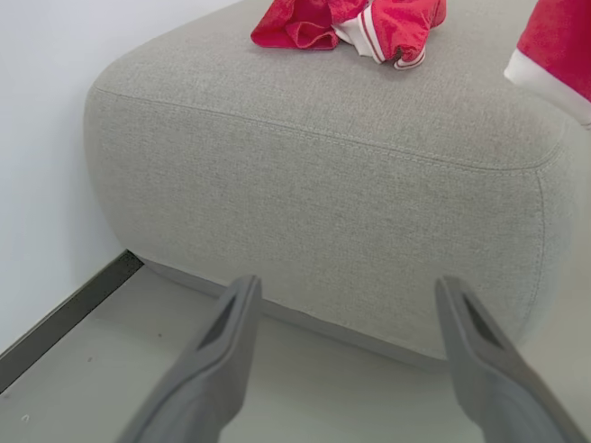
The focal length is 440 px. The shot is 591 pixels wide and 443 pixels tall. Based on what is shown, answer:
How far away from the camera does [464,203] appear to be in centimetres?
34.0

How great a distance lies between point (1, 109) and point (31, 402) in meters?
0.353

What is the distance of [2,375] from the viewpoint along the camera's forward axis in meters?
0.596

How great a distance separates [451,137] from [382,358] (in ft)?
1.110

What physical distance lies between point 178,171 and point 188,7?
340 mm

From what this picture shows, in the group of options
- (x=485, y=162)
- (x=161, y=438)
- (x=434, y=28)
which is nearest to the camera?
(x=161, y=438)

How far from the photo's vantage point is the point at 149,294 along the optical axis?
2.327 feet

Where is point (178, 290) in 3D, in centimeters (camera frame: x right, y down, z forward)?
(-17.6, 10.8, 71.0)

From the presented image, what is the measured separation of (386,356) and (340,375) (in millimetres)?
66

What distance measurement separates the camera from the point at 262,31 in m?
0.457

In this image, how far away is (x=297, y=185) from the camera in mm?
404

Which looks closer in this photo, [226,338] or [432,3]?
[226,338]

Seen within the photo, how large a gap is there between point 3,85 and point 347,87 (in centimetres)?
36.9

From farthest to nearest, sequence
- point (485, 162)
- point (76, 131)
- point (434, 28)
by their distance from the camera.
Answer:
point (76, 131), point (434, 28), point (485, 162)

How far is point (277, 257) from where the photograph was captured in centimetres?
46.5

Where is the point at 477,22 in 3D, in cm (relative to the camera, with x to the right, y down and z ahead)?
(21.0, -23.1, 49.0)

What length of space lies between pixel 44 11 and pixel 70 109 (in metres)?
0.111

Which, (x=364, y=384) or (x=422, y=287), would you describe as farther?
(x=364, y=384)

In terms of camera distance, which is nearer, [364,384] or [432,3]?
[432,3]

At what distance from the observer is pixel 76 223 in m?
0.633

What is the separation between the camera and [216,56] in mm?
474

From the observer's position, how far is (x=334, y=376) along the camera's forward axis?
563mm

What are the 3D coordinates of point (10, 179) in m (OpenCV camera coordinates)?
(-0.320, -0.047, 0.542)
